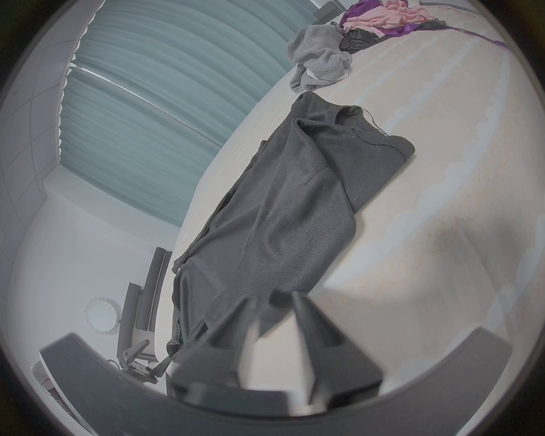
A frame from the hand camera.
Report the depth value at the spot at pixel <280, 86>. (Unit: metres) 0.610 metres
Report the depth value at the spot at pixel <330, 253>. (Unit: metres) 0.096 metres
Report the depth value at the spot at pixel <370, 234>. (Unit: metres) 0.087 metres
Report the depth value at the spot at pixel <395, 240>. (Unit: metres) 0.073 metres
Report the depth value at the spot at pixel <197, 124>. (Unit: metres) 1.233 metres
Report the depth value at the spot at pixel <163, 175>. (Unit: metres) 1.565 metres
